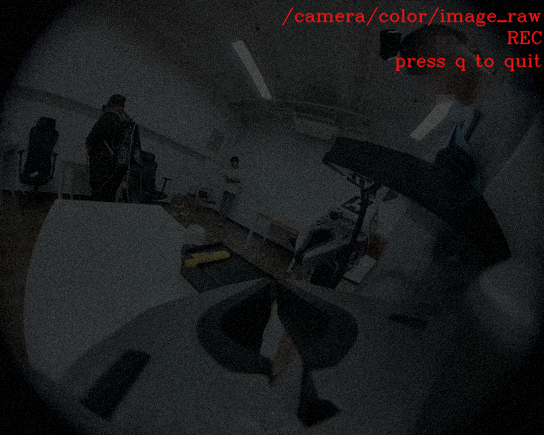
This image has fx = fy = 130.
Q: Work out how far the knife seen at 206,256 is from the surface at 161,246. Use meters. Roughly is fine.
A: Roughly 0.2m in a straight line.
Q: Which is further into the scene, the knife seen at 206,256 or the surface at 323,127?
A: It's the surface at 323,127.
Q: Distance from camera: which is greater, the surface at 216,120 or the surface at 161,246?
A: Farther: the surface at 216,120
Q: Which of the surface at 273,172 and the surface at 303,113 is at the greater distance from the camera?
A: the surface at 273,172
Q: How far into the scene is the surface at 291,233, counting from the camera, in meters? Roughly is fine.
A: Approximately 2.7m.
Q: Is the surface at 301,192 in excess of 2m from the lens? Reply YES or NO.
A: YES
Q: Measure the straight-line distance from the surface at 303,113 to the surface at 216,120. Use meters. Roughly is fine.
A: Close to 2.0m.
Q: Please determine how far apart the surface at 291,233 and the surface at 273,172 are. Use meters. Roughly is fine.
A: approx 1.4m
